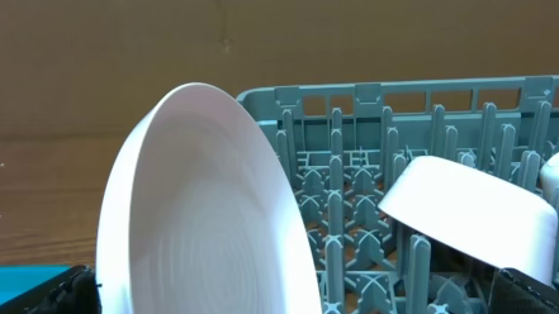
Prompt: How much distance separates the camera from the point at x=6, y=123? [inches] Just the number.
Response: 27.4

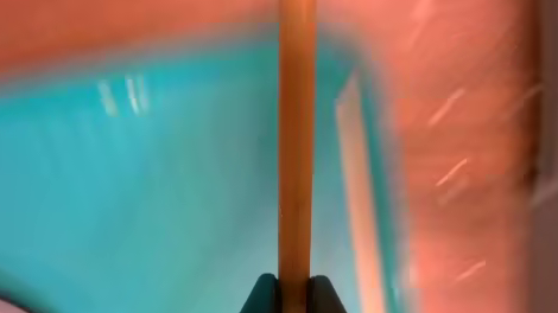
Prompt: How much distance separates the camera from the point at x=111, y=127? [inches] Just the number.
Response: 9.0

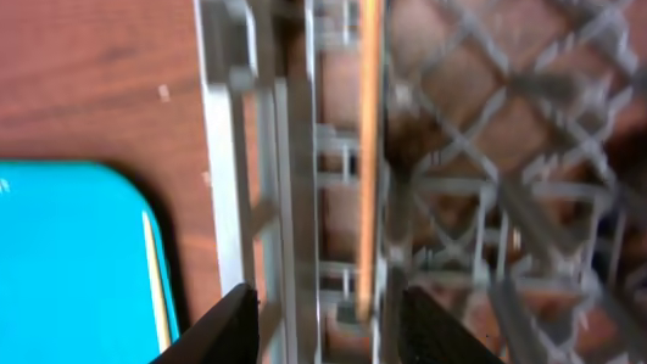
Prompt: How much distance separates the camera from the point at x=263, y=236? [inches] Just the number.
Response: 6.5

